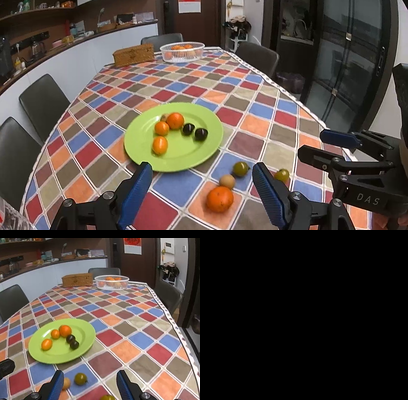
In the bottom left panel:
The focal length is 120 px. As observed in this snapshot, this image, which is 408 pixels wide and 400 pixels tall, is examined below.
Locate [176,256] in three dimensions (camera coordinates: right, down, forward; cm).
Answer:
(136.9, -119.7, 161.5)

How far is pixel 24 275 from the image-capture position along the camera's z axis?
3.959 ft

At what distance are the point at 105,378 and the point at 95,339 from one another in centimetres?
14.4

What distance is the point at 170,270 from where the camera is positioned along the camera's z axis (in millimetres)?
1622

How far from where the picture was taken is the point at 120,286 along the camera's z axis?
0.81m

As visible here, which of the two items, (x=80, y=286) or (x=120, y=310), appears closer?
(x=120, y=310)

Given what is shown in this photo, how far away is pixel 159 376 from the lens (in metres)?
0.24

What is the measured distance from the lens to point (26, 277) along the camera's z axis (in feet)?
4.08

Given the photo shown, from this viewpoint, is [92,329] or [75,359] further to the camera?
[92,329]

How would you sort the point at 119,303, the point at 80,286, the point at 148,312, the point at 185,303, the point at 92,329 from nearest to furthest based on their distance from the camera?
the point at 92,329
the point at 148,312
the point at 119,303
the point at 80,286
the point at 185,303

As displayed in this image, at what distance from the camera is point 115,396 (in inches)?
8.06

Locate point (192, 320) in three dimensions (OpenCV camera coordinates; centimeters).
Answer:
(158.3, -5.9, 160.5)

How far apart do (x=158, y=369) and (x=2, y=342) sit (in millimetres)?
576

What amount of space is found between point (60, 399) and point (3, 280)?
4.251 ft

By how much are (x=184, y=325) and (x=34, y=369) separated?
218.3 cm

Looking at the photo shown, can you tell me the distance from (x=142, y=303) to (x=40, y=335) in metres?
0.52

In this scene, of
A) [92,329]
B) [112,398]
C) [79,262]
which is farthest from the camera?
[79,262]

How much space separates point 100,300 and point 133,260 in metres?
1.92

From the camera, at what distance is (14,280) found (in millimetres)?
1056

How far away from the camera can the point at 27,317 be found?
549 mm

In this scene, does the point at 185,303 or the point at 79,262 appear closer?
the point at 185,303

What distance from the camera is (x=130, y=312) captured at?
0.53 metres

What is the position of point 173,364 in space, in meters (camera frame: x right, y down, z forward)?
(0.205, 0.115, 0.266)
